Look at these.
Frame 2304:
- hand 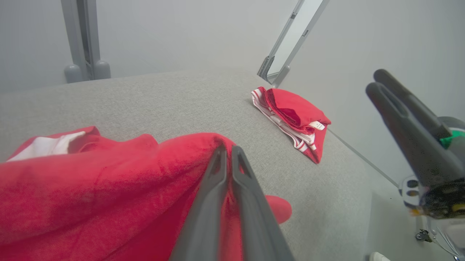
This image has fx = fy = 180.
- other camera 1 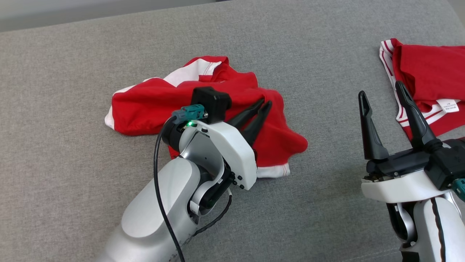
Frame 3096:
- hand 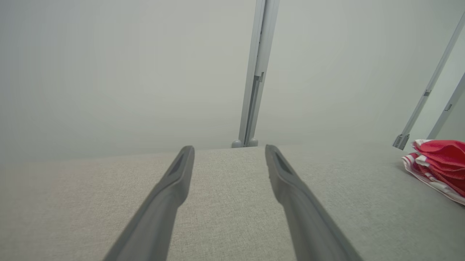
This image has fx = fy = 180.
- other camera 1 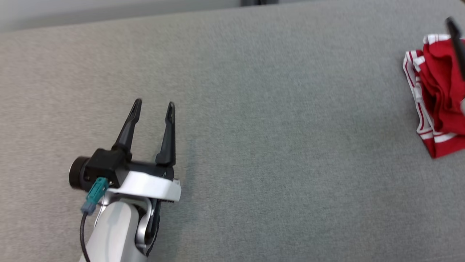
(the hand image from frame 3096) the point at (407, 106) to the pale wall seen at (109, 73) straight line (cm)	136
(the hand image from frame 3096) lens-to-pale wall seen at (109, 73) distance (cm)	49
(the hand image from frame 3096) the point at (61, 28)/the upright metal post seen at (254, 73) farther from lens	upright metal post seen at (254, 73)
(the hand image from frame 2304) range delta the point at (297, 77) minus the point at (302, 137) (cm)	74
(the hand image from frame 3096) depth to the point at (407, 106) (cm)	93
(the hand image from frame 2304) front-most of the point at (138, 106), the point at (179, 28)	point at (138, 106)
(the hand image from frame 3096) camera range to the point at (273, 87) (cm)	68
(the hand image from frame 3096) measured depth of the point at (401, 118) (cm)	95
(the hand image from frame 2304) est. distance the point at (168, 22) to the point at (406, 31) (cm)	97
